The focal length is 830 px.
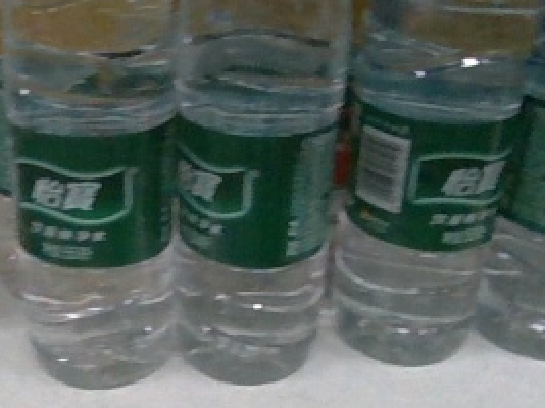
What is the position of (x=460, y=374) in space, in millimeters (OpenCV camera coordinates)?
(80, 74, 363)

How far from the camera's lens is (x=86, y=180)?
0.950ft

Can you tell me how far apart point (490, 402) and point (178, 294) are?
0.447 feet

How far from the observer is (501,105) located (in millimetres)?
314

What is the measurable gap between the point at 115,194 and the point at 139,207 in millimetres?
12

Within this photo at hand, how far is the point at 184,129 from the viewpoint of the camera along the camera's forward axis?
30.3cm

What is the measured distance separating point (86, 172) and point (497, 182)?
158 mm

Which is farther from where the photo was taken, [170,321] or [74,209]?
[170,321]

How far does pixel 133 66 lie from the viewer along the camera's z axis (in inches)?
11.10

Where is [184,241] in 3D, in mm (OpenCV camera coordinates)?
(-35, 15, 323)

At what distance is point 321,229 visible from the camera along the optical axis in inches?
12.75

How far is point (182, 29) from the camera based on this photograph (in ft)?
0.96

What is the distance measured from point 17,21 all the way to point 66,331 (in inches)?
4.85

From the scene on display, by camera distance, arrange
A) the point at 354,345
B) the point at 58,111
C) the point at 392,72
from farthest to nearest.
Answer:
the point at 354,345
the point at 392,72
the point at 58,111

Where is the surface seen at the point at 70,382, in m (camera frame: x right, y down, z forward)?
(-0.085, 0.076, 0.336)

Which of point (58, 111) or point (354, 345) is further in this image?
point (354, 345)

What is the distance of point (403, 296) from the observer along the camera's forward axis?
34.8cm

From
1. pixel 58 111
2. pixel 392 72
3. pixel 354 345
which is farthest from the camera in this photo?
pixel 354 345

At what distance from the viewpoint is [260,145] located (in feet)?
0.96

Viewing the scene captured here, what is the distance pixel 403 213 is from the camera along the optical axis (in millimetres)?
329

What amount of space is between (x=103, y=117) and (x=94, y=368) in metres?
0.11

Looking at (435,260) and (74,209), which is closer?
(74,209)

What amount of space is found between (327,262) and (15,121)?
0.505ft
